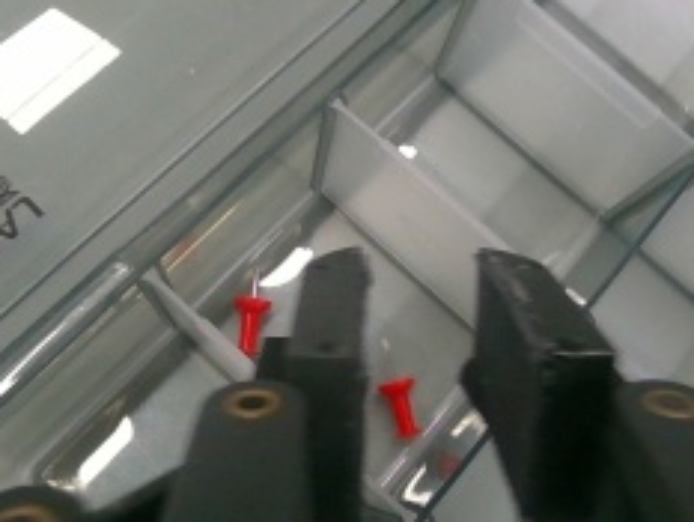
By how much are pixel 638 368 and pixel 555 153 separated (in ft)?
0.195

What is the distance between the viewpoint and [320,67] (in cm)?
17.7

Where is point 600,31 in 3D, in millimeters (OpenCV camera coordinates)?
(75, -68, 194)

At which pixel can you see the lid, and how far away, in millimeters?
(22, 129), 163 millimeters

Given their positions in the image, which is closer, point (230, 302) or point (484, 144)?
point (230, 302)

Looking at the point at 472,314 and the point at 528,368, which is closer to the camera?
the point at 528,368

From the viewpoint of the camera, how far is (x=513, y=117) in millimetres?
171

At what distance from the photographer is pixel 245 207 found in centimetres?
16.2

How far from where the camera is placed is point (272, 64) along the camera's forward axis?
17.5 centimetres

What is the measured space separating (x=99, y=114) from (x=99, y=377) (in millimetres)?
67

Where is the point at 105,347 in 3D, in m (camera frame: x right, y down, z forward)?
(-0.055, 0.020, 0.148)

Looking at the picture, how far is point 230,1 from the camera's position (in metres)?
0.180

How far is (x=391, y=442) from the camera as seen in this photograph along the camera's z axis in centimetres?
15.0

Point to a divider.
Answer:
(394, 207)

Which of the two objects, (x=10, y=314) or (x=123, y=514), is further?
(x=10, y=314)

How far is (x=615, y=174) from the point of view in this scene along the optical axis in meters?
0.159

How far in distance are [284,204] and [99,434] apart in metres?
0.069

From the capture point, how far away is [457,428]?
0.152 meters
